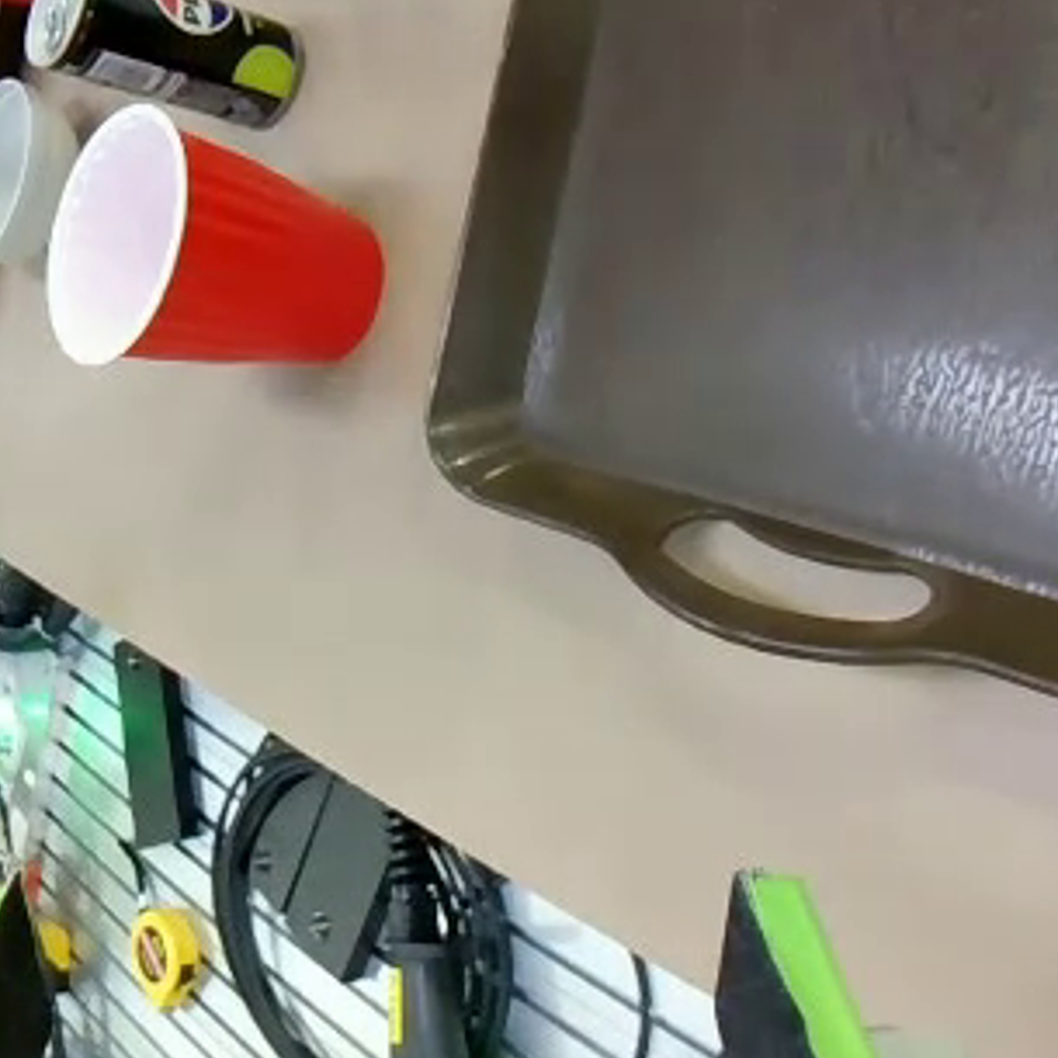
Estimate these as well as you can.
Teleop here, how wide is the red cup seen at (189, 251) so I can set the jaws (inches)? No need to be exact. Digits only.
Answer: 3
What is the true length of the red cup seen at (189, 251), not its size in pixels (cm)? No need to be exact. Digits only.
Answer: 13
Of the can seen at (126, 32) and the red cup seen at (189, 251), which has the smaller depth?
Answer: red cup
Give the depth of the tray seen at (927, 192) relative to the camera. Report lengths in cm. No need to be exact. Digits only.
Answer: 31
